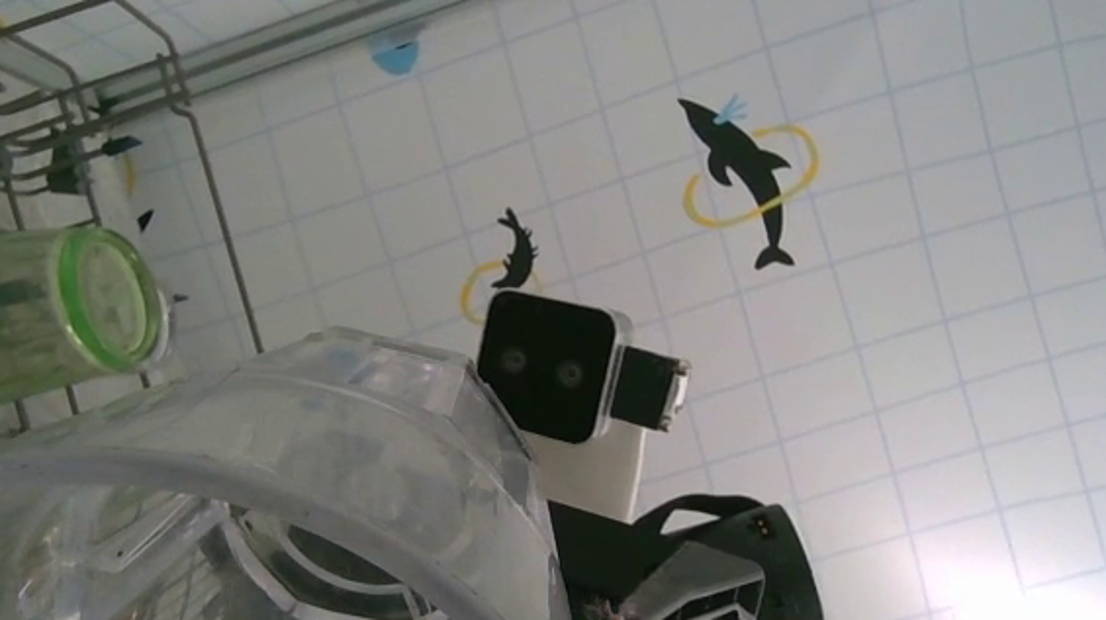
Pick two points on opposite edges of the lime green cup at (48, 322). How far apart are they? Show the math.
Actual span ≈ 6.5 cm
Endpoints: (43, 232), (52, 390)
Span in the image = √((52 − 43)² + (390 − 232)²) = 158 px
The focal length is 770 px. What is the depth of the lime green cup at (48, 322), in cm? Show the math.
Distance = focal length × actual span ÷ span in the image = 770 × 6.5 ÷ 158 = 31.7 cm
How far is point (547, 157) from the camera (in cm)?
74.6
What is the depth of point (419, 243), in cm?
76.0
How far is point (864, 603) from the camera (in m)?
0.774
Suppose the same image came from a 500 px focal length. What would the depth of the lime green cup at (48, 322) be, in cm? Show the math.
Distance = focal length × actual span ÷ span in the image = 500 × 6.5 ÷ 158 = 20.6 cm
